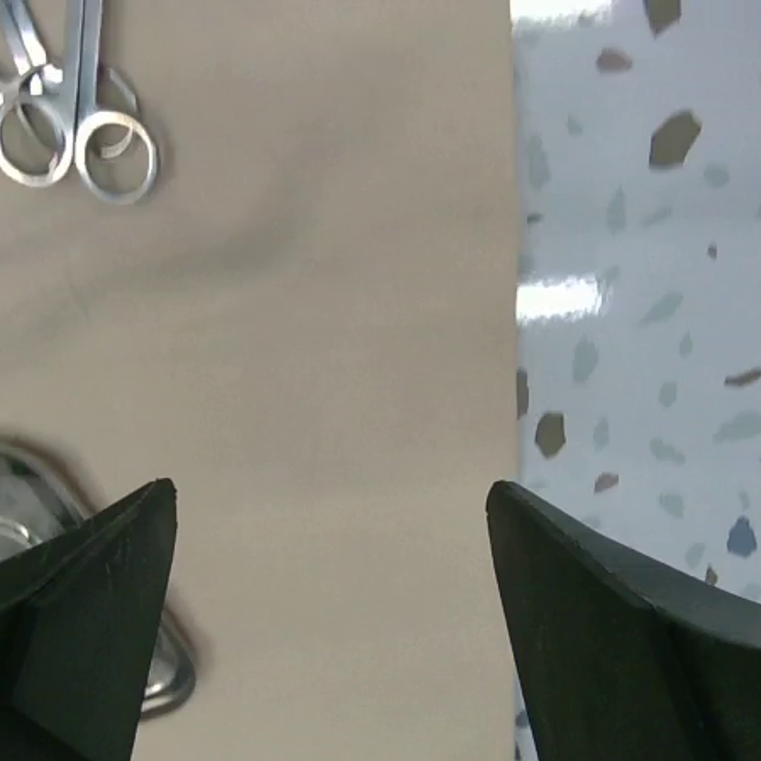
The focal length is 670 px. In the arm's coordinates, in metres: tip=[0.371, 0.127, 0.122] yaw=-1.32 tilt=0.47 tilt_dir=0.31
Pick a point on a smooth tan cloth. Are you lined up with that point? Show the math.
Smooth tan cloth: pixel (280, 338)
Going straight down, the gripper lands at: (342, 348)
Error right in the image ≈ -0.023 m
Error up in the image ≈ 0.004 m
Image right, in the arm's axes = (cos(yaw), sin(yaw)) = (cos(-1.32), sin(-1.32)) = (0.248, -0.969)
Image up, in the arm's axes = (-sin(yaw), cos(yaw)) = (0.969, 0.248)
Move = error right × image right + error up × image up = -0.023 × (0.248, -0.969) + 0.004 × (0.969, 0.248) = (-0.002, 0.023) m
Goal = tip + move = (0.371, 0.127) + (-0.002, 0.023) = (0.369, 0.150) m
Length of the move = √((-0.002)² + 0.023²) = 0.023 m
Lined up (within 0.02 m)? 0.023 ≥ 0.02, so no
